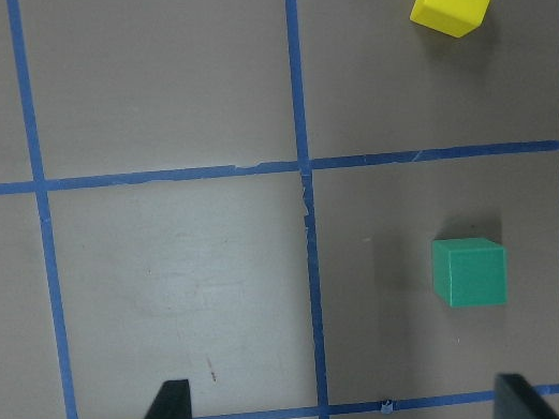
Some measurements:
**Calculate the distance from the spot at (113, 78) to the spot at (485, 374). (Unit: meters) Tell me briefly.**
The spot at (113, 78) and the spot at (485, 374) are 0.45 meters apart.

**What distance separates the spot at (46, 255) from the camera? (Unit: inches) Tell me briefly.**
Relative to the camera, the spot at (46, 255) sits at a depth of 18 inches.

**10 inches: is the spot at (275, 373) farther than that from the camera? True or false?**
true

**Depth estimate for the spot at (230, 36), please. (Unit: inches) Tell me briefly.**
The spot at (230, 36) has a depth from the camera of 17 inches.

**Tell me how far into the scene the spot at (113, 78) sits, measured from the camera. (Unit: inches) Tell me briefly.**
From the viewpoint of this photo, the spot at (113, 78) is 18 inches away.

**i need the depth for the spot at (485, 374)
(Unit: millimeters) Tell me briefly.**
The depth of the spot at (485, 374) is 478 millimeters.

